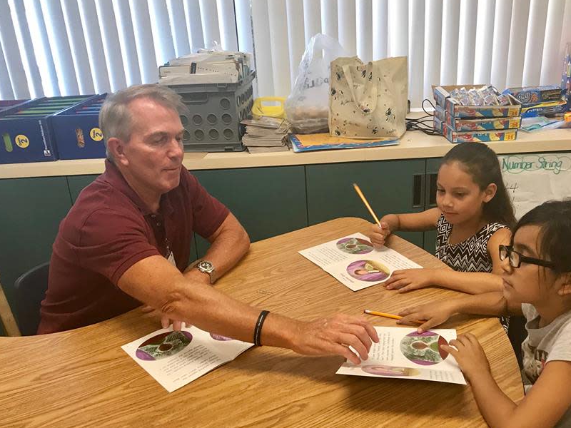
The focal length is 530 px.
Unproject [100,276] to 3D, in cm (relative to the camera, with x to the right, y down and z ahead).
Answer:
(-50, 17, 145)

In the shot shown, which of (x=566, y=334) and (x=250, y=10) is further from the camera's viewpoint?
(x=250, y=10)

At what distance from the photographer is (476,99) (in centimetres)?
225

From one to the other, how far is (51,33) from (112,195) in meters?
1.69

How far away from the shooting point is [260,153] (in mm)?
2287

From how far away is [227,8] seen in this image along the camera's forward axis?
8.57 feet

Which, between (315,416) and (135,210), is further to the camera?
(135,210)

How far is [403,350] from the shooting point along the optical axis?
3.57 feet

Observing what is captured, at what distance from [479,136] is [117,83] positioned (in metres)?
1.79

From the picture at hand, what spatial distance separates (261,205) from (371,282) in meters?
1.03

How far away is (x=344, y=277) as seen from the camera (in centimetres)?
142

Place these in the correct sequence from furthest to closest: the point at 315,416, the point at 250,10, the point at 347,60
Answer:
the point at 250,10
the point at 347,60
the point at 315,416

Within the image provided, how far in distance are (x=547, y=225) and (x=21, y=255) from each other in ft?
7.23

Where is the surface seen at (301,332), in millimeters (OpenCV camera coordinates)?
(34, 247, 1108)

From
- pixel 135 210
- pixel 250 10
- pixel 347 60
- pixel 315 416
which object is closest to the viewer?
pixel 315 416

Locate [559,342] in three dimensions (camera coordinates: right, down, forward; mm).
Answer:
(511, 239, 974)

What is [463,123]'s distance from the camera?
7.22 ft

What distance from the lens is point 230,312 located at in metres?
1.16

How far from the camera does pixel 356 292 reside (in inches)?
53.0

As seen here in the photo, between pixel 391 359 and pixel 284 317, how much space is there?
0.25 metres

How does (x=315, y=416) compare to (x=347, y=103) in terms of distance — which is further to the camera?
(x=347, y=103)

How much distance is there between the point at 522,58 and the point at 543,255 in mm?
1965

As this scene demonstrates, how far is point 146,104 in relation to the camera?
144cm
